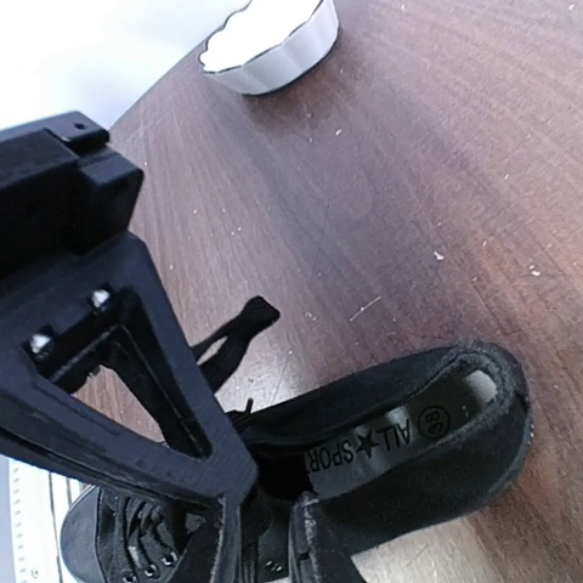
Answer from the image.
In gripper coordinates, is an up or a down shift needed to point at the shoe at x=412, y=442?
Down
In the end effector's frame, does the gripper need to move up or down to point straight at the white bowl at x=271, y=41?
Up
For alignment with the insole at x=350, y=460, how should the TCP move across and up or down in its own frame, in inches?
Right 1.4 in, down 1.4 in
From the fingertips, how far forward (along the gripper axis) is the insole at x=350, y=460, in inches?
1.9 in
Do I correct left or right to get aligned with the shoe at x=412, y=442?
Right
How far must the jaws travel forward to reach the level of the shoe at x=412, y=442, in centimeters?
4.2 cm
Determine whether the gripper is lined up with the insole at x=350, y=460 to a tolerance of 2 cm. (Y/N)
N
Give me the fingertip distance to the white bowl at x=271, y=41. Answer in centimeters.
31.1 cm
